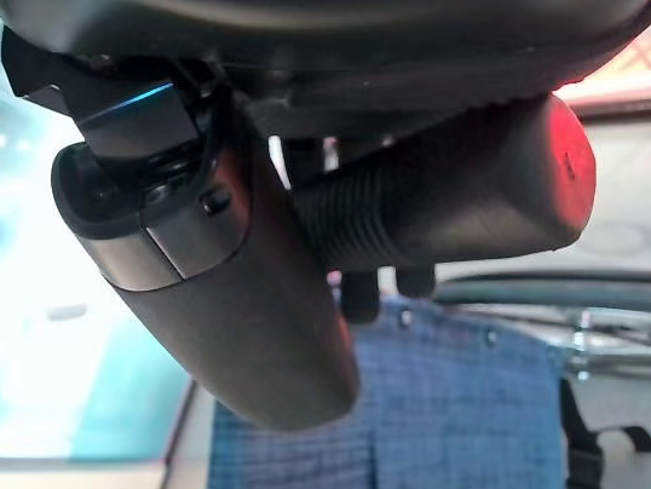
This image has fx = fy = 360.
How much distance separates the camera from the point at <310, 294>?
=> 77 millimetres
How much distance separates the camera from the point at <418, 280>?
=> 136 millimetres
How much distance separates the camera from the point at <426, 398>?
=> 212 millimetres
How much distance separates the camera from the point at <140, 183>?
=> 60 millimetres
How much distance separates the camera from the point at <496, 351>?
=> 261 millimetres
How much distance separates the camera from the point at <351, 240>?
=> 81 millimetres
